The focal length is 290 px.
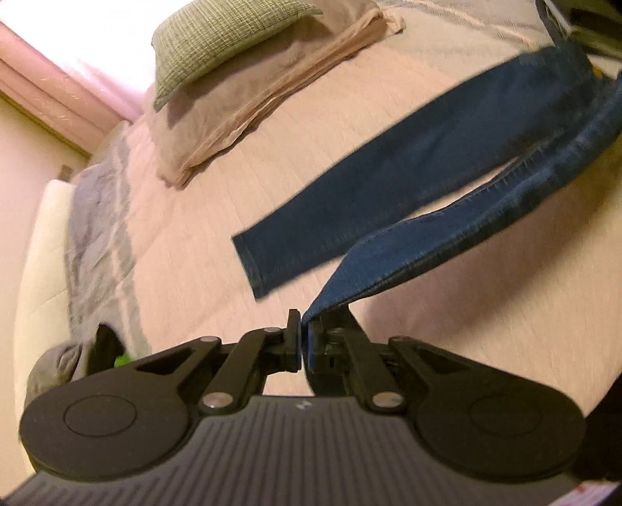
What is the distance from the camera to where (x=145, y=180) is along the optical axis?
2.521 ft

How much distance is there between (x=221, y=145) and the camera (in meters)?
0.625

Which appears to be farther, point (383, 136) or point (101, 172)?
point (101, 172)

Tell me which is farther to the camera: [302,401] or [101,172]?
[101,172]

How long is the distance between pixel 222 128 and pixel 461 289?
0.592m

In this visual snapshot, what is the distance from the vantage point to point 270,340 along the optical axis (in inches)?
4.20

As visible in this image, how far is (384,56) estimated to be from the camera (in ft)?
1.725

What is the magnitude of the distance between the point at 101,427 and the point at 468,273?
38.6cm

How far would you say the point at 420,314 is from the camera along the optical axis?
35.1 centimetres

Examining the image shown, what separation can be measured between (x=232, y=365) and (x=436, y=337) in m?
0.317

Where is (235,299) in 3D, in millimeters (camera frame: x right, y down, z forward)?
(-135, 70, 499)

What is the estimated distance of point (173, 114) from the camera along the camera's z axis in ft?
1.988

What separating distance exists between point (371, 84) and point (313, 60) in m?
0.160

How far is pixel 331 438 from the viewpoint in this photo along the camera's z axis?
0.052m

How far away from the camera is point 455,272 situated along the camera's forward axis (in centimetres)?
34.5

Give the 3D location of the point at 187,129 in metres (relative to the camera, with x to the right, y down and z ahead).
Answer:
(-0.297, -0.312, 0.593)

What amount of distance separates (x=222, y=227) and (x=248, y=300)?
0.169 m

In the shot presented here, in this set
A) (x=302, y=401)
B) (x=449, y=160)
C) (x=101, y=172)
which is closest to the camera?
(x=302, y=401)

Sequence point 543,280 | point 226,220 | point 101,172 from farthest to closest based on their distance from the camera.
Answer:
point 101,172
point 226,220
point 543,280

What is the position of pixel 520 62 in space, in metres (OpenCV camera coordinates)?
(0.421, -0.396, 0.358)

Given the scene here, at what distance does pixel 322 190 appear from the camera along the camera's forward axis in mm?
483

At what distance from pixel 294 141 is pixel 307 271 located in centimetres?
27.8

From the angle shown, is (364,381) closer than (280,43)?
Yes
